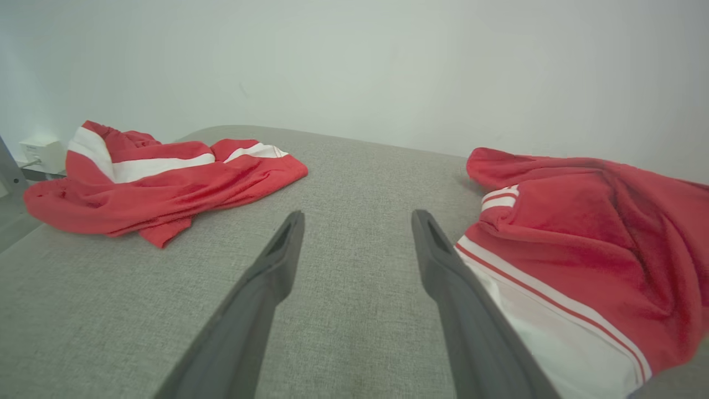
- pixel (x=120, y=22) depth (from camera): 53.1 cm
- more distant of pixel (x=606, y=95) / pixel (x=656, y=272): pixel (x=606, y=95)
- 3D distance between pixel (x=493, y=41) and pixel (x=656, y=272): 48.1 cm
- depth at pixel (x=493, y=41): 50.3 cm
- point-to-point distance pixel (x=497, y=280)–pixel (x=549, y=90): 53.4 cm
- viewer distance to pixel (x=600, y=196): 22.4 cm
